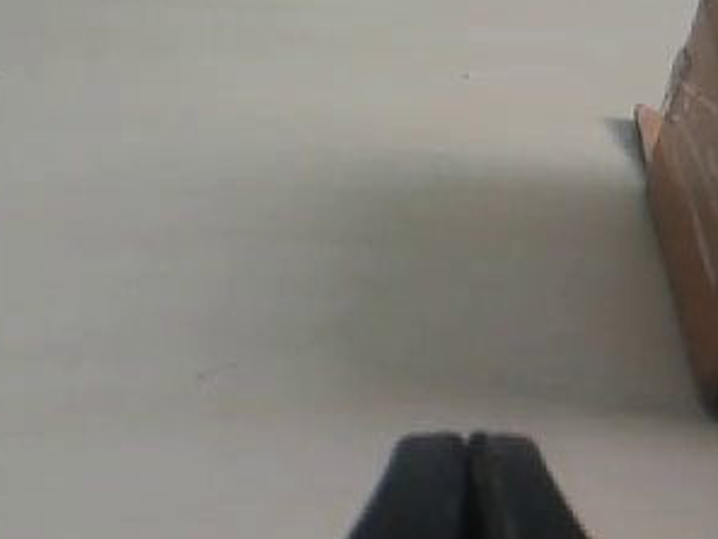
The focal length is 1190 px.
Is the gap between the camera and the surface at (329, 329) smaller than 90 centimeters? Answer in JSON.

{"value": true}

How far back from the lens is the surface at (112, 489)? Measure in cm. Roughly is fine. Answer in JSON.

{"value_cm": 35}

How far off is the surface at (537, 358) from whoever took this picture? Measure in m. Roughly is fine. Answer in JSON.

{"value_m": 0.39}

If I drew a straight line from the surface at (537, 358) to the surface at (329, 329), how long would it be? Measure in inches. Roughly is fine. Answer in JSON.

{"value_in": 3}

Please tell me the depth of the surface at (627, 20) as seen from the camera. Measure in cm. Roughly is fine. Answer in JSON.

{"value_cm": 59}

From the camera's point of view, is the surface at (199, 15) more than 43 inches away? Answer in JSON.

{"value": false}

